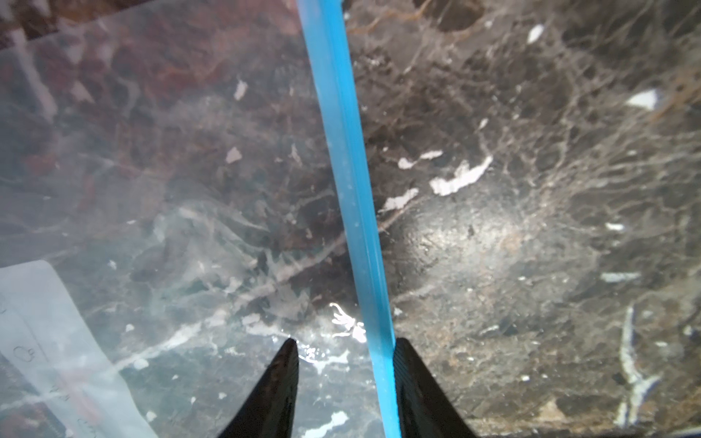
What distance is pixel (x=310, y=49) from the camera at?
7.5 centimeters.
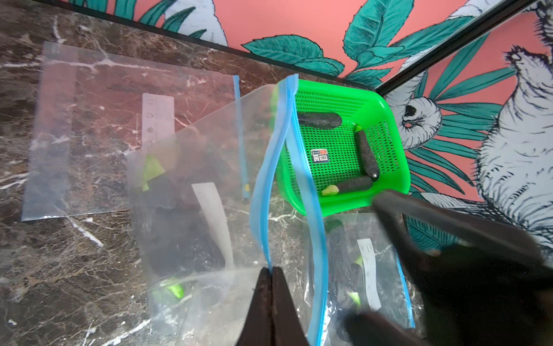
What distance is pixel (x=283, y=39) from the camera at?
51.6 centimeters.
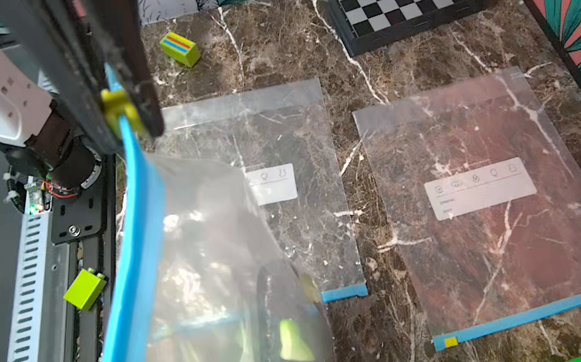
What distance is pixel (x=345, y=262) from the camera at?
47.8 centimeters.
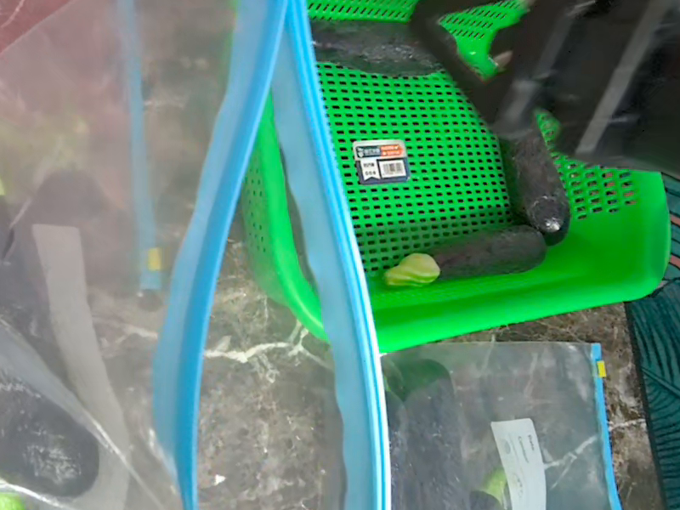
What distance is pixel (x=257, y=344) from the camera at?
40.8 centimeters.
